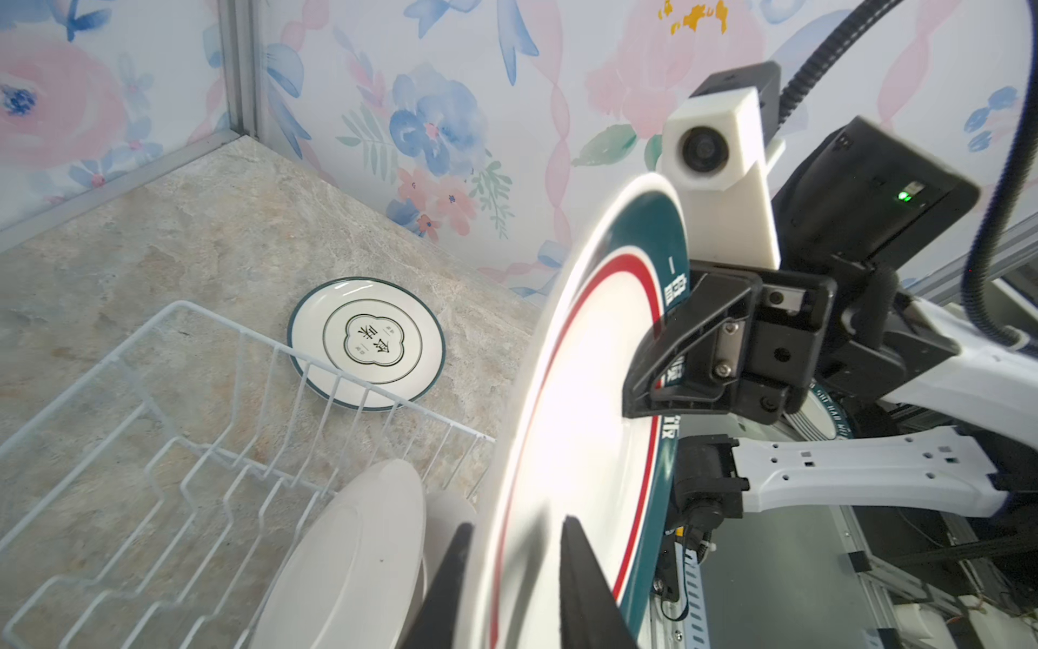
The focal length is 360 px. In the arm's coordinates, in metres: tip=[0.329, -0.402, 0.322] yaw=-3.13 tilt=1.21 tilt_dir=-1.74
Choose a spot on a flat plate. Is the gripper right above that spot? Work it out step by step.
Flat plate: pixel (365, 342)
Going straight down, the gripper lands at: (507, 543)
Offset right in the image ≈ -0.055 m
Offset up in the image ≈ 0.263 m
Image right, in the arm's axes = (cos(yaw), sin(yaw)) = (cos(-3.13), sin(-3.13)) = (-1.000, -0.012)
Image up, in the arm's axes = (-sin(yaw), cos(yaw)) = (0.012, -1.000)
Move = offset right × image right + offset up × image up = -0.055 × (-1.000, -0.012) + 0.263 × (0.012, -1.000) = (0.058, -0.262) m
Target = tip + move = (0.329, -0.402) + (0.058, -0.262) = (0.387, -0.664) m
Distance to move = √(0.058² + (-0.262)²) = 0.268 m
Lined up (within 0.02 m)? 0.268 ≥ 0.02, so no
